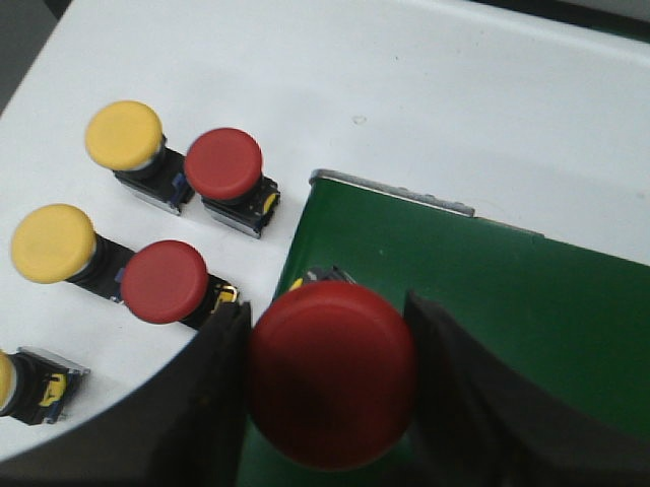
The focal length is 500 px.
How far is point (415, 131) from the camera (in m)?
0.327
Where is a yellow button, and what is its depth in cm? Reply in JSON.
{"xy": [125, 131], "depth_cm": 24.7}
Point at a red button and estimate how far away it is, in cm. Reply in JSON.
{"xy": [166, 276], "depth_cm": 22.3}
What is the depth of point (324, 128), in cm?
33.0
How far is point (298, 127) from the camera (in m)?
0.330
